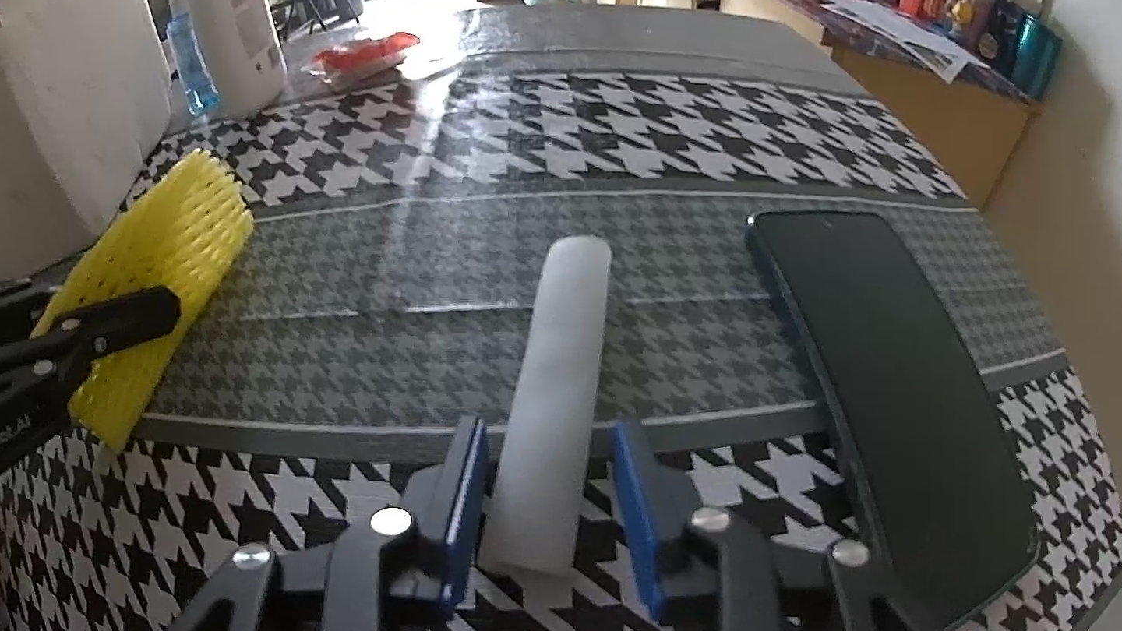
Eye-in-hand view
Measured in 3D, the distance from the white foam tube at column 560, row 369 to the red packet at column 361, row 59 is 10 in.
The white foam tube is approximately 1 in in width.
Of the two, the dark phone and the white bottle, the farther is the white bottle.
